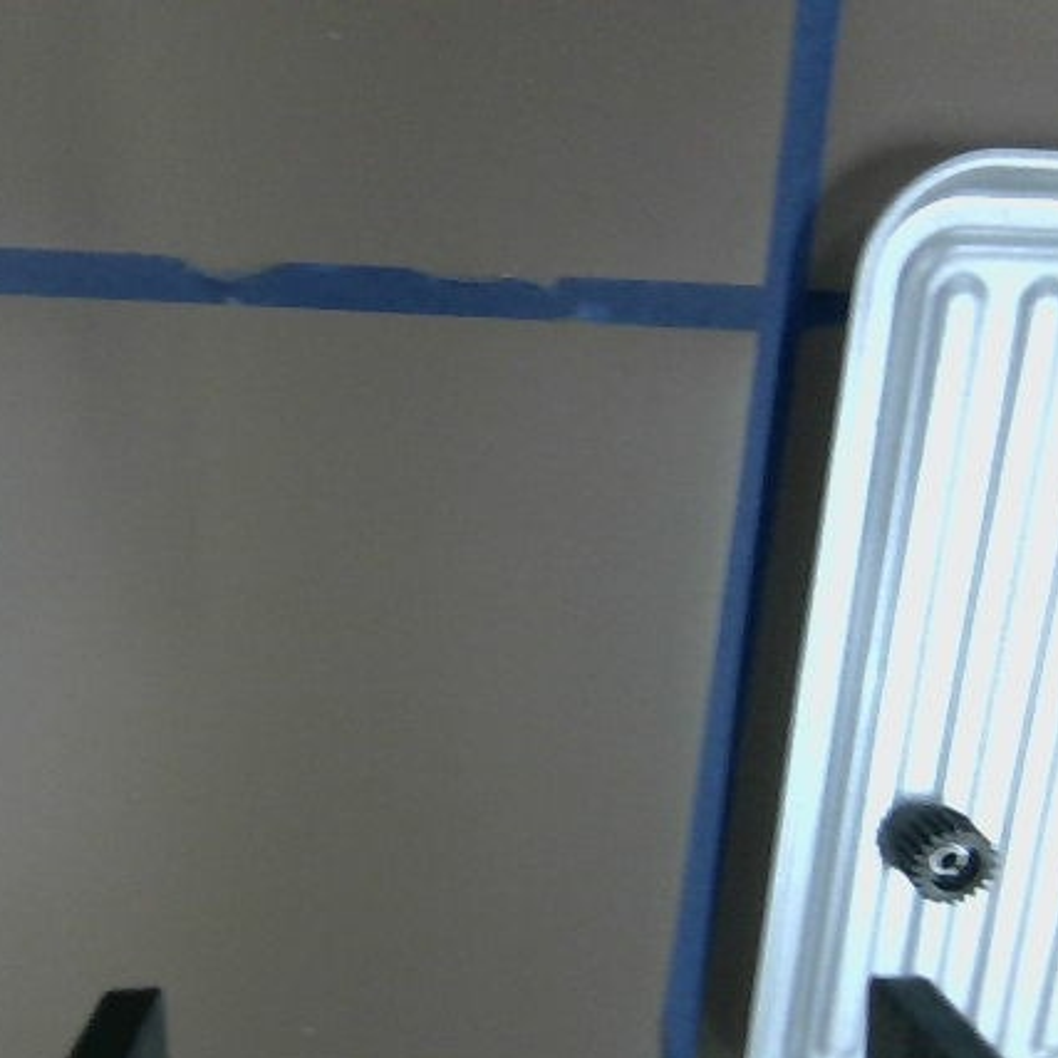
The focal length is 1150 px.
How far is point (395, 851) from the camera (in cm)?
29.7
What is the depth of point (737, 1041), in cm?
31.9
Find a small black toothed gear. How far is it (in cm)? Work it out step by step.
Position in the image: (927, 841)
Edge pixels: (892, 807), (977, 887)
Apparent size = √((977 - 892)² + (887 - 807)²) = 117 px
Physical size ≈ 3.1 cm
Distance = focal length · physical size / apparent size = 1150 · 3.1 / 117 = 30.5 cm
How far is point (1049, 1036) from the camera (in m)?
0.32
